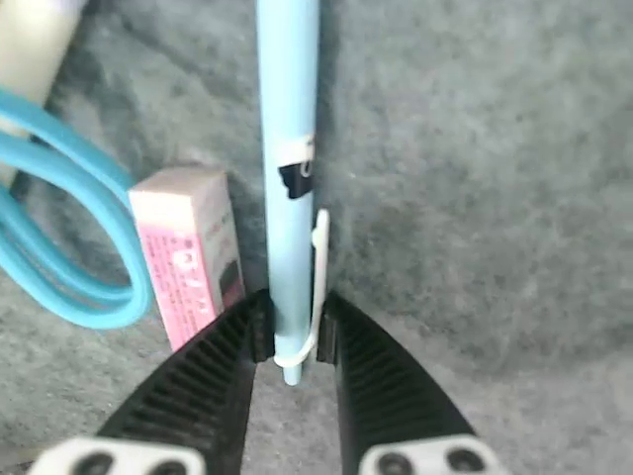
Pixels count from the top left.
How wide does the pink eraser measure? Roughly is fine. -> 2cm
Figure out the length of the pink eraser. Roughly is fine. -> 4cm
What's the distance between the blue pen at pixel (x=287, y=119) and the scissors at pixel (x=59, y=158)? Roughly is fine. -> 5cm
